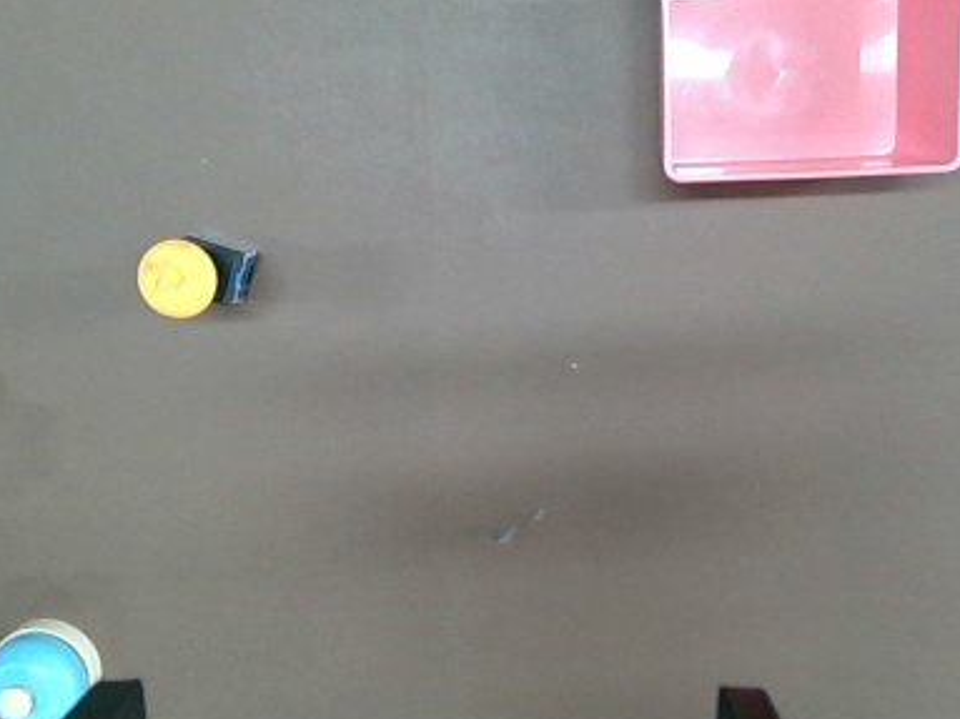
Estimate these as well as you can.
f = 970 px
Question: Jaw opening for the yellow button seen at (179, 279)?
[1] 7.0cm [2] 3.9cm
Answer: [2] 3.9cm

